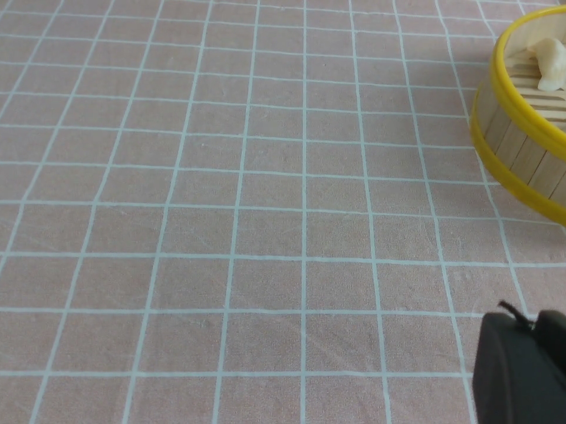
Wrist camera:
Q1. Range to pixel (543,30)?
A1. 46.0 centimeters

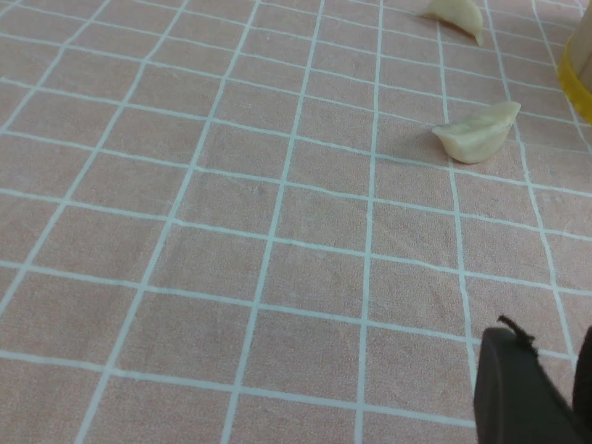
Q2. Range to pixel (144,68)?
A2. 35.2 centimeters

